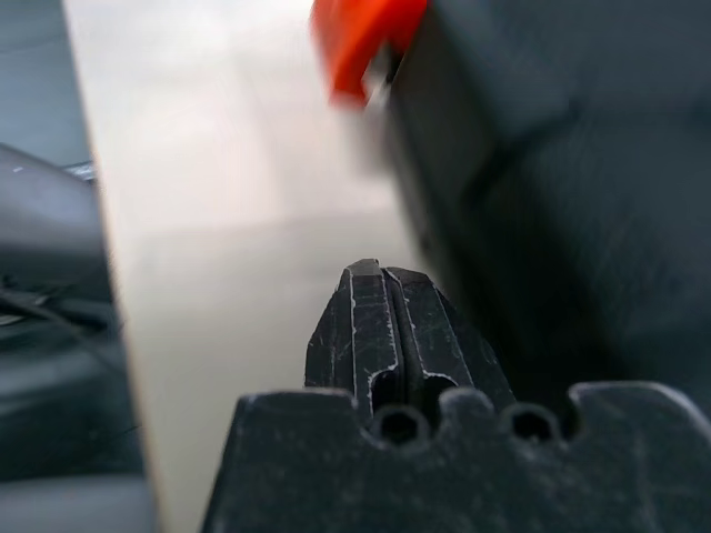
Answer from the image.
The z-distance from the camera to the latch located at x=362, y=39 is 10.0 centimeters.
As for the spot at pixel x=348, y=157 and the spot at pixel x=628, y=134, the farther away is the spot at pixel x=348, y=157.
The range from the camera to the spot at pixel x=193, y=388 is 10.9 centimeters.
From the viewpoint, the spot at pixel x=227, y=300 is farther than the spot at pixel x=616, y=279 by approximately 4.4 centimeters.
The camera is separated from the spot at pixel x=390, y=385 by 6.6 centimeters.
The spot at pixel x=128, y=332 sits 11.4 centimeters from the camera.
